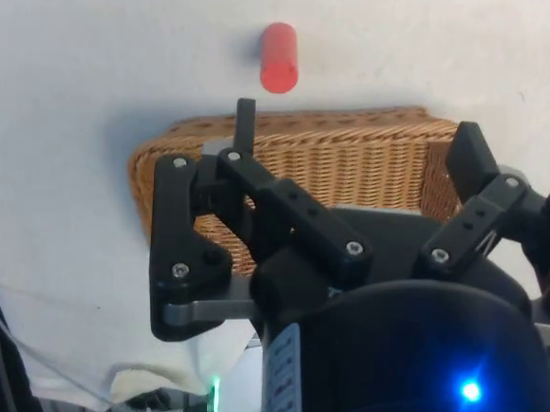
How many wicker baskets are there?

There is one wicker basket.

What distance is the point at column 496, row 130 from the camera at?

54.6 cm

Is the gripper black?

Yes, the gripper is mostly black.

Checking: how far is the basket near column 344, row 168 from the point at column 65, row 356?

48.7 cm

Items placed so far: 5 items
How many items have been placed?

5 items

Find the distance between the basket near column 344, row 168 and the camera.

55.6 cm

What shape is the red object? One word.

Cylinder

